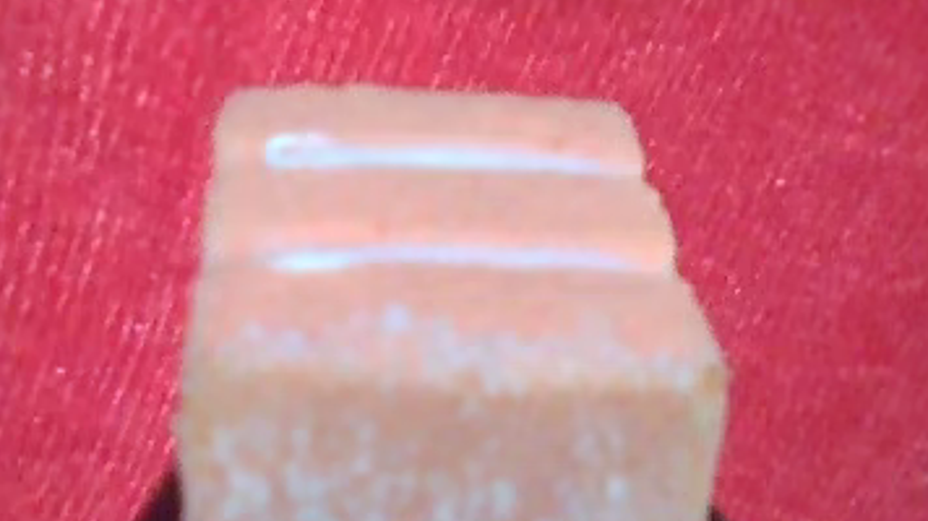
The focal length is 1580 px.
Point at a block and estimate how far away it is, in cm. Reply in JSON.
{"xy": [449, 425], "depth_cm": 7.8}
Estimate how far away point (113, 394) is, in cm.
23.4
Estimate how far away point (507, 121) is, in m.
0.10
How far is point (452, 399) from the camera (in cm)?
7.8
